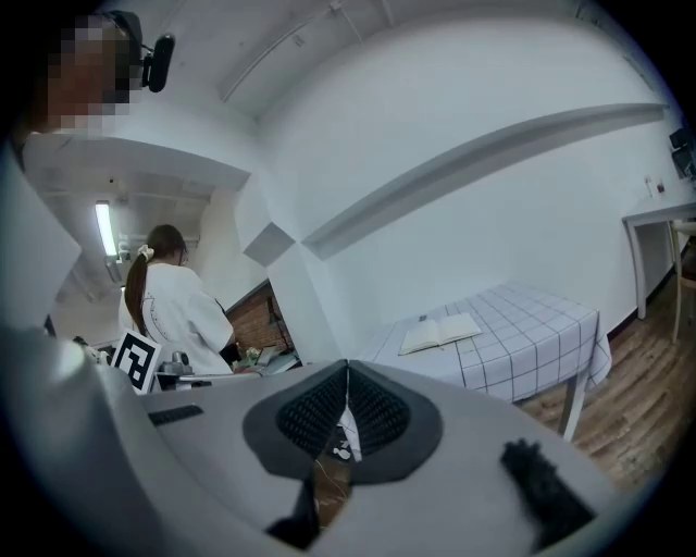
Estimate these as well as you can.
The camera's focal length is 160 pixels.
[request] Camera-to-spot at (427, 232) range?
[reply] about 33.5 inches
[request] How far does the notebook lie from the point of view of this shot? If something is missing from the image, reply absent.
[reply] about 21.9 inches
